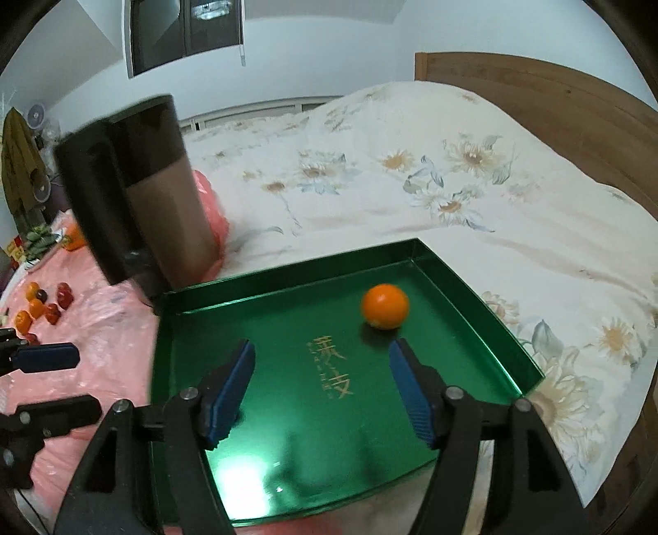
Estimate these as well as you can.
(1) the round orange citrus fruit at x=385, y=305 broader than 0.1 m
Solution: No.
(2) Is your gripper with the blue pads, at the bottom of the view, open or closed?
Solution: Open
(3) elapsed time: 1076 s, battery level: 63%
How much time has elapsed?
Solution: 1076 s
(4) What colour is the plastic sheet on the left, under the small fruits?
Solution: Pink
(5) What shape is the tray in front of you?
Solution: Rectangular
